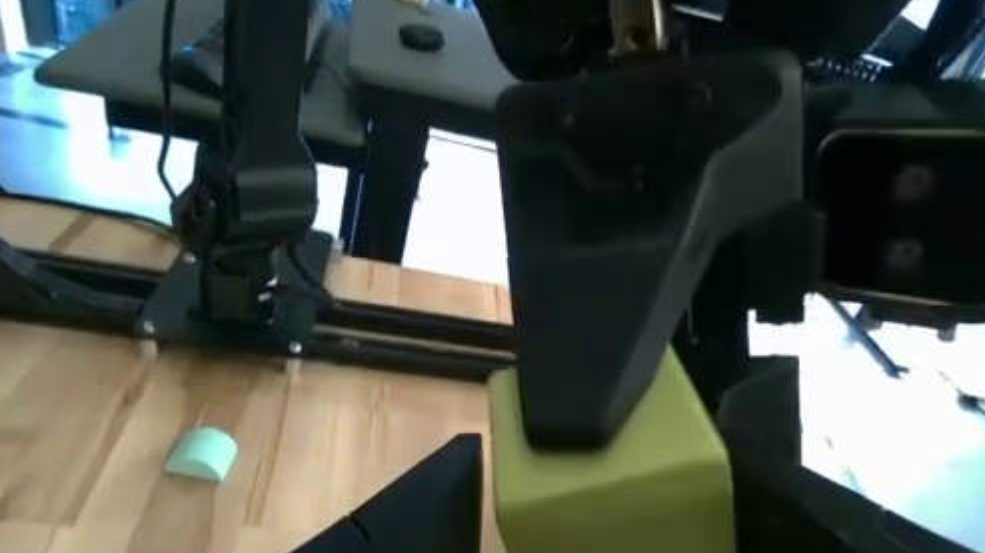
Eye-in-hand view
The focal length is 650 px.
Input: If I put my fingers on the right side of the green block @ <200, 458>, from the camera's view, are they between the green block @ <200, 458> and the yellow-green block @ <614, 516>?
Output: yes
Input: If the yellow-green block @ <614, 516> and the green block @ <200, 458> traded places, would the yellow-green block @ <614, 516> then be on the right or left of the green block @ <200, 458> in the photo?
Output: left
